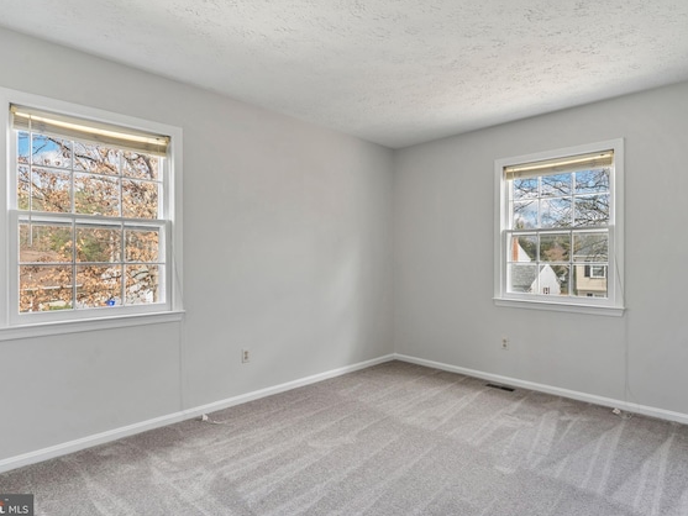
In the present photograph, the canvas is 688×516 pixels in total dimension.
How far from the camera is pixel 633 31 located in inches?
94.7

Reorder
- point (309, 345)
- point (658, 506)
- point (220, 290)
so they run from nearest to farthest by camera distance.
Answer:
point (658, 506)
point (220, 290)
point (309, 345)

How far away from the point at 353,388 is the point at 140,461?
6.44 feet

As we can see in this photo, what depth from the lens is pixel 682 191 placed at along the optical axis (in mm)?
3109

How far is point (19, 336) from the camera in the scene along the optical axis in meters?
2.44

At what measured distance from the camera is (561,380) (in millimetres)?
3726

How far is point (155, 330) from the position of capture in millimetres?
3024

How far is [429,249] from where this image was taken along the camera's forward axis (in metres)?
4.72

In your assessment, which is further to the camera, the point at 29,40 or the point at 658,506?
the point at 29,40

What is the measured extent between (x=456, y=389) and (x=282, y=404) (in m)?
1.64

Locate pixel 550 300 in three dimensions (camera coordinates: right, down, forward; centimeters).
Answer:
(192, 40, 381)

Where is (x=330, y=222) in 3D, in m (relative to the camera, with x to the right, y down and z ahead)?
(-0.14, -0.37, 4.32)

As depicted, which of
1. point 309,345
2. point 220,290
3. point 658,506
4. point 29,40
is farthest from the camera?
point 309,345

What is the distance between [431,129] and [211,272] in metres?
2.62

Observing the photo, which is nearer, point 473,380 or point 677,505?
point 677,505

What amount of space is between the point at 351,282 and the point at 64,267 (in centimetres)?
270

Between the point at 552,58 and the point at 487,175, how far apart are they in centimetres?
156

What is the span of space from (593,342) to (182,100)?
3936 mm

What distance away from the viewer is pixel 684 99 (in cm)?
310

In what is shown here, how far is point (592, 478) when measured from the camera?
235 centimetres

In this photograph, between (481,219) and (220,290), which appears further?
(481,219)

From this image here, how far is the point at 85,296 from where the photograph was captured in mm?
2791

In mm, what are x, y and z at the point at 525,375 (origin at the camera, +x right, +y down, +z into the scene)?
(1754, 1141, 3957)
